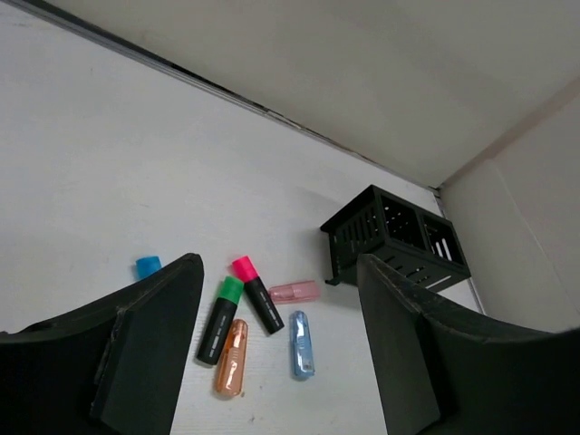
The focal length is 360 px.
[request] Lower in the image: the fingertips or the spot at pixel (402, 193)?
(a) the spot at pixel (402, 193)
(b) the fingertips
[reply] (b) the fingertips
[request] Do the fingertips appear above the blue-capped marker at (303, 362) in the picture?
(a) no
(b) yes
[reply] (b) yes
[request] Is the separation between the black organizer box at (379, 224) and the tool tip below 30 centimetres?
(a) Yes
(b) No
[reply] (b) No
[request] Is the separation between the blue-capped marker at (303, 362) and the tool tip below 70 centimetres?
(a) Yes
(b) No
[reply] (a) Yes
